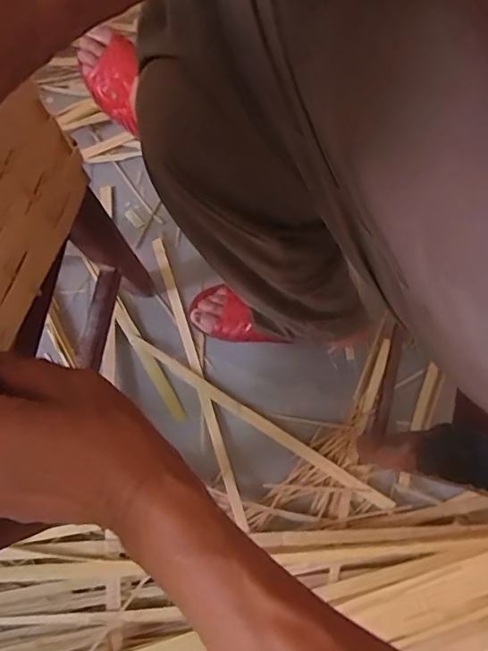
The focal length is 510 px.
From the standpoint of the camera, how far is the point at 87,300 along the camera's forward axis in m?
0.748

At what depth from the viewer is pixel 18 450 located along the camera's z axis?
0.238m

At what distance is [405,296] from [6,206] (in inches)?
9.15

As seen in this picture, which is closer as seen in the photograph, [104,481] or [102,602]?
[104,481]

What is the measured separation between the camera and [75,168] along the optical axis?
34.5 cm

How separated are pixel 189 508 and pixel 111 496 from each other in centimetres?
3.9

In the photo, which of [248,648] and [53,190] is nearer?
[248,648]

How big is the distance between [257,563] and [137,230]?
602 mm

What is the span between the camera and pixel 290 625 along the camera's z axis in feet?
0.699

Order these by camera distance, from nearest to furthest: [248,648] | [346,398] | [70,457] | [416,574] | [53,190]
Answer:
[248,648] < [70,457] < [53,190] < [416,574] < [346,398]

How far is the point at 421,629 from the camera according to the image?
61.6 centimetres

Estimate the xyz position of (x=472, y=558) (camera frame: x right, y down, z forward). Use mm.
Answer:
(274, 280, 618)

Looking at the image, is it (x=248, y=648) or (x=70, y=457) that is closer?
(x=248, y=648)

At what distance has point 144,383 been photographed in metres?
0.723

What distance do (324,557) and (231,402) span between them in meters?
0.228

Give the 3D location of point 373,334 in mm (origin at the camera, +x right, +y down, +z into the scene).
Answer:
(175, 13, 696)

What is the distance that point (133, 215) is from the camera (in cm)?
76.7

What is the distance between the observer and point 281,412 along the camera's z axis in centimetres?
70.8

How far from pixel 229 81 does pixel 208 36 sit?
28mm

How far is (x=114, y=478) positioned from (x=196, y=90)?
0.240 m

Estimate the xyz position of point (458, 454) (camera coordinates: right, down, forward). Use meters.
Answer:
(0.170, 0.103, 0.408)

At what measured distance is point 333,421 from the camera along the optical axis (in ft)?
2.320

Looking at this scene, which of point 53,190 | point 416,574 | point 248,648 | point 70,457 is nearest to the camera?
point 248,648
